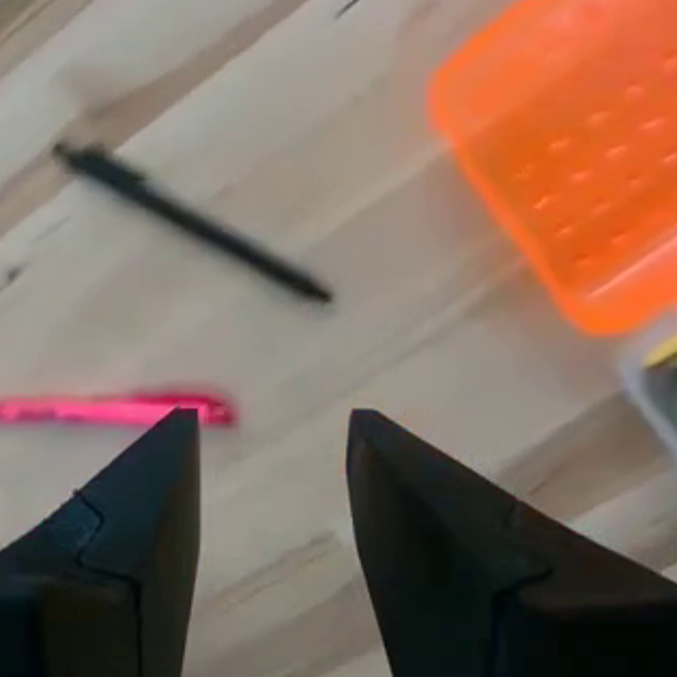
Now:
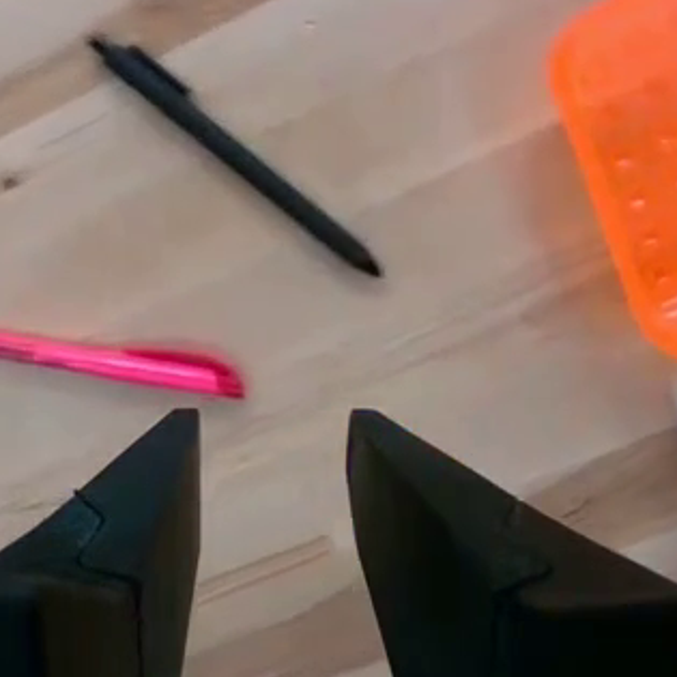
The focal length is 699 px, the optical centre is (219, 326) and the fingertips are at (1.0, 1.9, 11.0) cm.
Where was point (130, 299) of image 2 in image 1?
[127, 355]
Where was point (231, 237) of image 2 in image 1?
[200, 289]
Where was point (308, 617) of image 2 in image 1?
[312, 613]
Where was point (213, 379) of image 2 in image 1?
[208, 411]
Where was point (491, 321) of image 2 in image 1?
[436, 324]
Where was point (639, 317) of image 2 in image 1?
[559, 302]
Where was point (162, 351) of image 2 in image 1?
[161, 394]
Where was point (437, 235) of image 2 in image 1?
[375, 257]
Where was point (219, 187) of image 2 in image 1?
[183, 249]
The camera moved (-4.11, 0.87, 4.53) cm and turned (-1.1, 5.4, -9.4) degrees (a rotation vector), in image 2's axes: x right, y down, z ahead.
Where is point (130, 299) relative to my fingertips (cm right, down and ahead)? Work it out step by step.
Match in image 1: (127, 355)
Lens distortion: small
Corrected for the turn = (127, 355) rotated by (1.1, -5.4, 9.4) degrees = (57, 321)
Disparity in x = 57 - 130 = -73 px
Pixels from centre = 57 - 219 = -162 px
Depth = (focal length * move right - pixels from centre * move ahead) / disparity = (699 * (-4.11) - (-162) * 4.53) / (-73) = (-2872.89 - (-733.86)) / (-73) = -2139.03 / (-73) = 29.3 cm
Right of the camera = (x - centre x) * depth / focal length = (130 - 219) * 29.3 / 699 = -3.7 cm
Down from the camera = (y - centre y) * depth / focal length = (299 - 326) * 29.3 / 699 = -1.1 cm
Offset = (right, down, depth) - fingertips = (-3.7, -1.1, 29.3) - (1.0, 1.9, 11.0) = (-4.7, -3.0, 18.3) cm
Between the fingers? no
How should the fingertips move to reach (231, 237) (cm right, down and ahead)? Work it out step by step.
Match in image 1: (200, 289)
Lens distortion: small
Corrected for the turn = (200, 289) rotated by (1.1, -5.4, 9.4) degrees = (141, 267)
Disparity in x = 141 - 231 = -90 px
Pixels from centre = 141 - 219 = -78 px
Depth = (focal length * move right - pixels from centre * move ahead) / disparity = (699 * (-4.11) - (-78) * 4.53) / (-90) = (-2872.89 - (-353.34)) / (-90) = -2519.55 / (-90) = 28.0 cm
Right of the camera = (x - centre x) * depth / focal length = (231 - 219) * 28.0 / 699 = 0.5 cm
Down from the camera = (y - centre y) * depth / focal length = (237 - 326) * 28.0 / 699 = -3.6 cm
Offset = (right, down, depth) - fingertips = (0.5, -3.6, 28.0) - (1.0, 1.9, 11.0) = (-0.5, -5.5, 17.0) cm
Between the fingers? no
